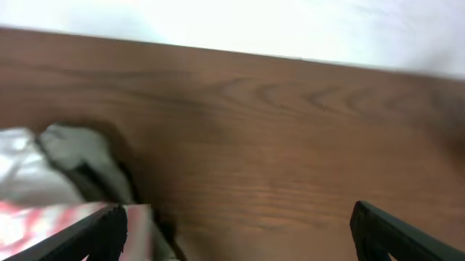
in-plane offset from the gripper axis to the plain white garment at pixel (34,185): Left: 202 millimetres and down: 81 millimetres
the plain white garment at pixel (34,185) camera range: 236 millimetres
